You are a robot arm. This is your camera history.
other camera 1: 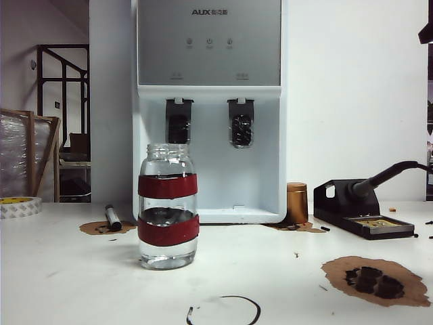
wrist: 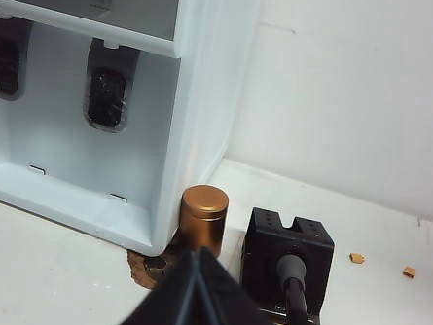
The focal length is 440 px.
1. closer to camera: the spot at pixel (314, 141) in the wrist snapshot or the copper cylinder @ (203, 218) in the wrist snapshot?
the copper cylinder @ (203, 218) in the wrist snapshot
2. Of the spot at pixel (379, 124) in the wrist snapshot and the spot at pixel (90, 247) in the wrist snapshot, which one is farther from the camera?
the spot at pixel (379, 124) in the wrist snapshot
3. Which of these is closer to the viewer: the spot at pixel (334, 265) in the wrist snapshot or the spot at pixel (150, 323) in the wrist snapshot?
the spot at pixel (150, 323) in the wrist snapshot
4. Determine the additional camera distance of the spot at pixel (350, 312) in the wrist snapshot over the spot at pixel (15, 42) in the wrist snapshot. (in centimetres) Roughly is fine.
6 centimeters
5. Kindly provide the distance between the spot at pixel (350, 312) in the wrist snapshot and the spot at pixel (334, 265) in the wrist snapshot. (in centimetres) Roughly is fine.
6 centimeters
